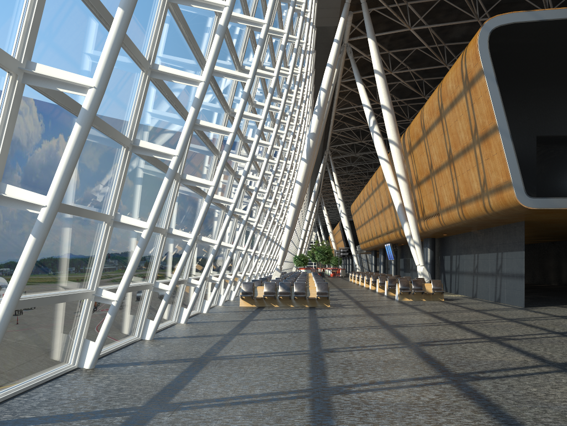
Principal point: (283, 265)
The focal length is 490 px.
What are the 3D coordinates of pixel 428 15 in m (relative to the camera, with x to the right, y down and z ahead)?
(9.32, -16.06, 31.31)

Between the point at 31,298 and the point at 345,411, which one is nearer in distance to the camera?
the point at 345,411

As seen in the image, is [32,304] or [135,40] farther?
[135,40]

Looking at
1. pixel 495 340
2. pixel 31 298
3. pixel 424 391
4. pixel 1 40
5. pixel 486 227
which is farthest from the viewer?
pixel 486 227

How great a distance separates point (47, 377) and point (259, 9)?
437 inches

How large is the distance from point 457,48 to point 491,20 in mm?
26231

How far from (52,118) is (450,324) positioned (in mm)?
10199

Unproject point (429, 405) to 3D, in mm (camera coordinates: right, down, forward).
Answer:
(1566, 1490, 5240)

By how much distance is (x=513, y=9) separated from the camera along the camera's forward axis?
103 feet

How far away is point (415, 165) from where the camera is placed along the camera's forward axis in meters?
22.9

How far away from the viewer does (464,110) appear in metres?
15.5

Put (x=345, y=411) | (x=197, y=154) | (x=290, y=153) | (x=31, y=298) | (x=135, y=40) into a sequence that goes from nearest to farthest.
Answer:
1. (x=345, y=411)
2. (x=31, y=298)
3. (x=135, y=40)
4. (x=197, y=154)
5. (x=290, y=153)

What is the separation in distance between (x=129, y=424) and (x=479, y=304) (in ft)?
53.6

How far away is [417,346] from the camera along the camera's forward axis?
29.6ft

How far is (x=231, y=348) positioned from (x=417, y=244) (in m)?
17.9

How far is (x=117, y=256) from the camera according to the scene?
777 centimetres

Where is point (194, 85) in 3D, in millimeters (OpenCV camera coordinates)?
(-1279, -2592, 7027)

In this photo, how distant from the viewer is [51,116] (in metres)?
5.09

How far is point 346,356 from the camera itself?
26.2 ft

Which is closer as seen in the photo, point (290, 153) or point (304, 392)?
point (304, 392)

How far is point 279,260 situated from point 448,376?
18.9 metres

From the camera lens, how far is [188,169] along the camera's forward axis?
10.4m

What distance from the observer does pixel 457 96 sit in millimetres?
15825
